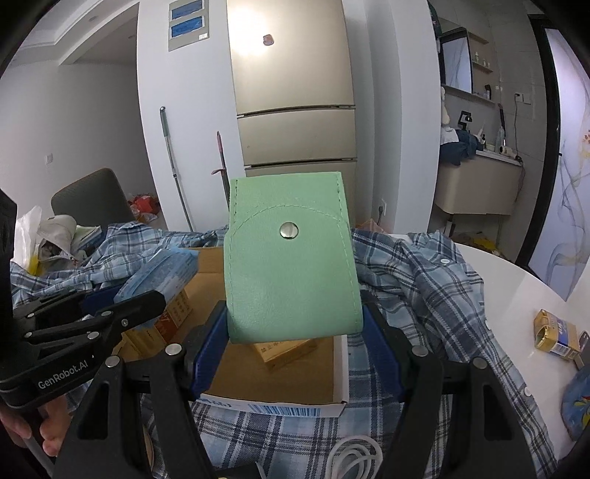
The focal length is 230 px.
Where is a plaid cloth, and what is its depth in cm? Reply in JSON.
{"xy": [431, 296], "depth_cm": 18.4}
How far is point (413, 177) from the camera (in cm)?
104.7
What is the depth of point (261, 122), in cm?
88.0
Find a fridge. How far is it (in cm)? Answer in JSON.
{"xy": [308, 137], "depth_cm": 91.1}
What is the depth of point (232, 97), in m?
1.221
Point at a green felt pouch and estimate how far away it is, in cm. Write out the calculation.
Location: (287, 286)
Edges: (224, 261), (352, 252)
Size in the image = √((352 − 224)² + (261 − 252)²) = 128 px
True size ≈ 6.8 cm
Distance from the camera = focal length × true size / size in the image = 230 × 6.8 / 128 = 12.2 cm
